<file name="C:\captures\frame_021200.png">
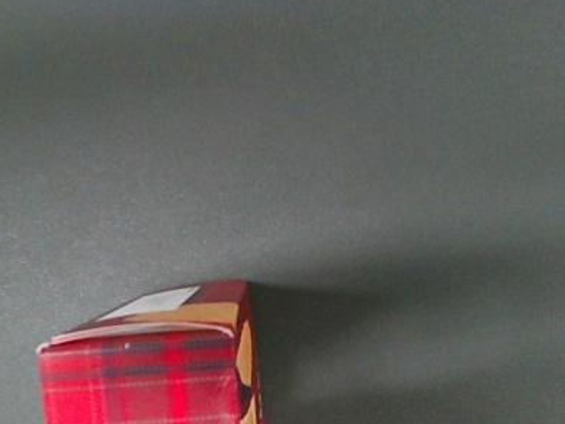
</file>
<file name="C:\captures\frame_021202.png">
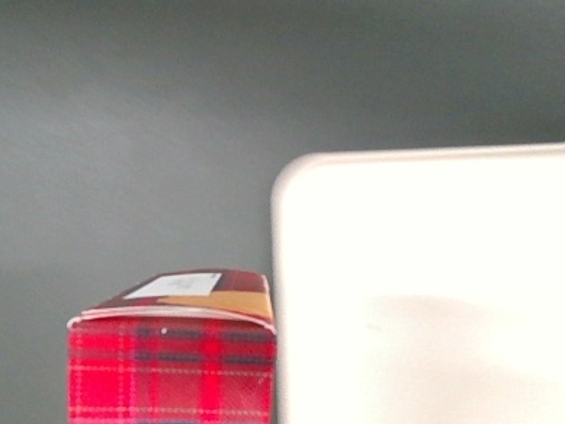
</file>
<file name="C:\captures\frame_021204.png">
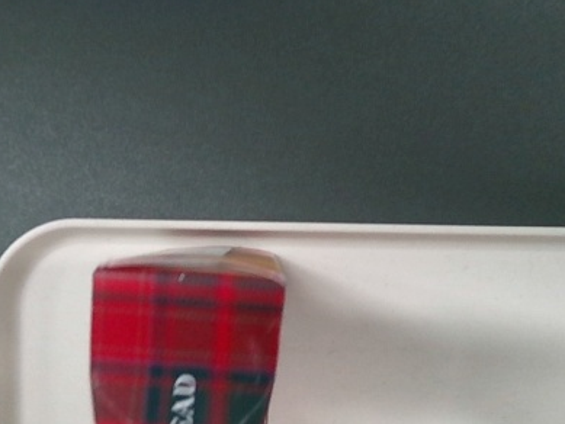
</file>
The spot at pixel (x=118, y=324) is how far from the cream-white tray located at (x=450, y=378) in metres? They're about 0.155 m apart.
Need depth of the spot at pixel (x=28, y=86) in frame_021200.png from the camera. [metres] Close to 0.217 m.
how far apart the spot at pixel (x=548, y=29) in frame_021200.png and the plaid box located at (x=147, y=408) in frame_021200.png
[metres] approx 0.211 m
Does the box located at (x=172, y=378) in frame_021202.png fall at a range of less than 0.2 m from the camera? Yes
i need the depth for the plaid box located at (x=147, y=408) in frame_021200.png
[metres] I'd estimate 0.107 m.
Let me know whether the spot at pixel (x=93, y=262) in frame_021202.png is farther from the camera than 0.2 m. Yes
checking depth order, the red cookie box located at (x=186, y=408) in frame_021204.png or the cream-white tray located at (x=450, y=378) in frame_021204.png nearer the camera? The red cookie box is the nearer one.
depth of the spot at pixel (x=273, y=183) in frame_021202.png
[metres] That's 0.425 m.
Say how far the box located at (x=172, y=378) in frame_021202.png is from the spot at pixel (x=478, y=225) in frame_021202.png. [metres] Looks like 0.366 m.
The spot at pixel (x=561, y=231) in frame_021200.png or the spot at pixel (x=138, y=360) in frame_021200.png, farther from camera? Looks like the spot at pixel (x=561, y=231) in frame_021200.png.
